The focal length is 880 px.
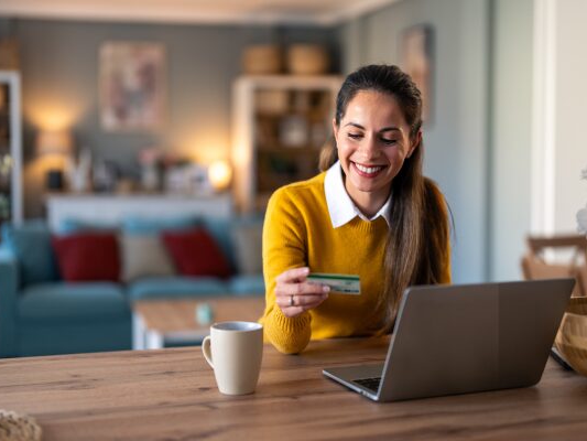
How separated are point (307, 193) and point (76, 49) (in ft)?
21.9

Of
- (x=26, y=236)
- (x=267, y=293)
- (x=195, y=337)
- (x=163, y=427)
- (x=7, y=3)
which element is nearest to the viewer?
(x=163, y=427)

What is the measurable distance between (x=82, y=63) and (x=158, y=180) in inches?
51.5

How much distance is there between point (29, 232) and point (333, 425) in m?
5.14

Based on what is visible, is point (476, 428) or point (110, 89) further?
point (110, 89)

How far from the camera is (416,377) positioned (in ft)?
4.49

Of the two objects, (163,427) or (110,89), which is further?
(110,89)

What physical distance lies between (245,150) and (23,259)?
110 inches

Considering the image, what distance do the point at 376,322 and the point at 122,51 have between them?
6.86 meters

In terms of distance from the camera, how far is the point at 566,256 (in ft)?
17.3

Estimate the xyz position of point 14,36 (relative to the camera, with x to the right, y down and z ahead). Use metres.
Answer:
(-2.56, -1.69, 8.06)

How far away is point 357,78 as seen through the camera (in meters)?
1.98

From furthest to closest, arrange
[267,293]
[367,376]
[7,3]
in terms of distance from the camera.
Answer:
[7,3] → [267,293] → [367,376]

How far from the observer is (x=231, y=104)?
8657 millimetres

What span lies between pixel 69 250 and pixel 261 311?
186cm

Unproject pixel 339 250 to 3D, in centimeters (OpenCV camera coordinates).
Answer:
(11, 7, 206)

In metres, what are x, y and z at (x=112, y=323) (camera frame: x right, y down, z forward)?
(-1.17, 0.66, 5.66)

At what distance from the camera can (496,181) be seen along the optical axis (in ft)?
19.3

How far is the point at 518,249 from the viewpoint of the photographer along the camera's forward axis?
5.65 metres

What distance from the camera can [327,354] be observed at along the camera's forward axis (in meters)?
1.72

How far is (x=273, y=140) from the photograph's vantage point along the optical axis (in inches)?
331

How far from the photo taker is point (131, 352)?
168cm

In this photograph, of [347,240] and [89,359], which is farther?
[347,240]
